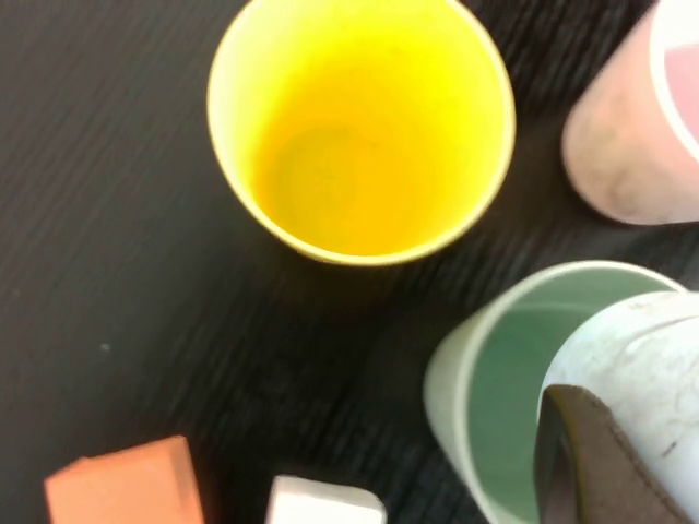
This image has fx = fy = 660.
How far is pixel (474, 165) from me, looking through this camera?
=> Its depth is about 18.2 cm.
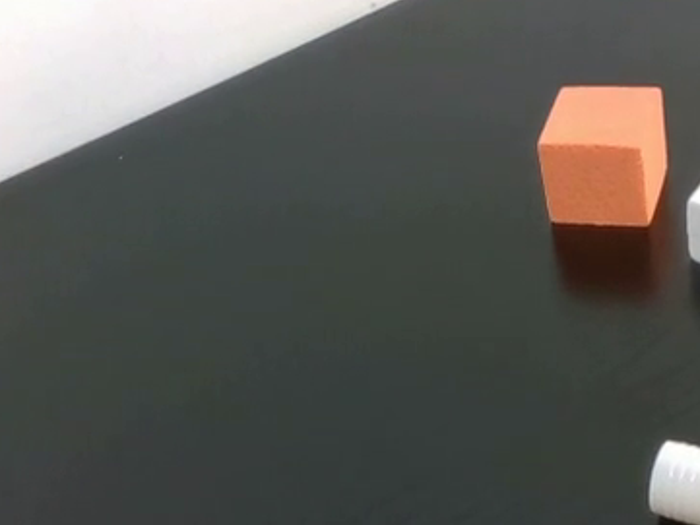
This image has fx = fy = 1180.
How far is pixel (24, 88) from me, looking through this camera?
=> Its depth is about 54.1 cm.
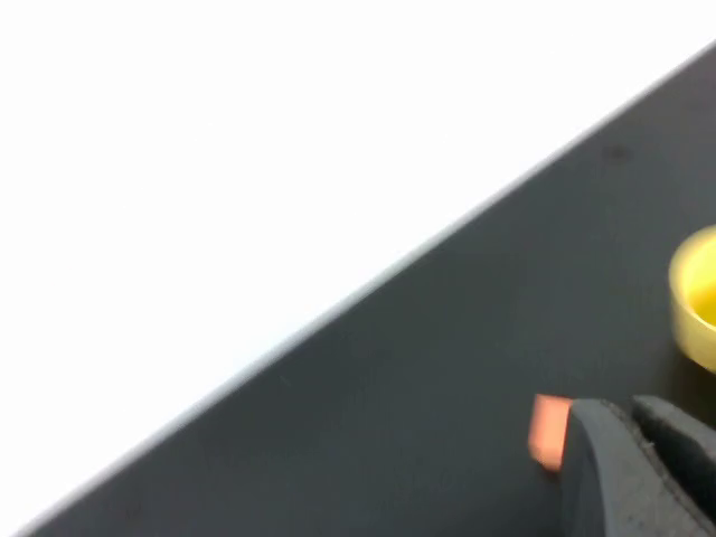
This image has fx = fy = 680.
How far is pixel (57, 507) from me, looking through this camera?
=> Its depth is about 56.9 cm.
